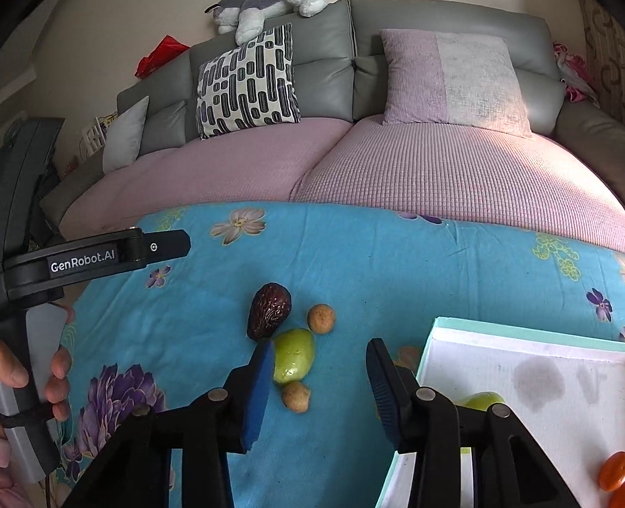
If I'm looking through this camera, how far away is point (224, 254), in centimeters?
Roughly 33.2 cm.
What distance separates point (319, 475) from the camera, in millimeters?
Its depth is about 137 mm.
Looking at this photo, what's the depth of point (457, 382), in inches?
Maybe 6.4 in.
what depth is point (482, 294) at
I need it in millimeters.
216 mm or so.
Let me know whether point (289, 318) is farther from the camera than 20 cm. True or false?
true
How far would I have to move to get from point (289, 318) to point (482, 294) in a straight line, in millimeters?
Straight line: 192 mm.
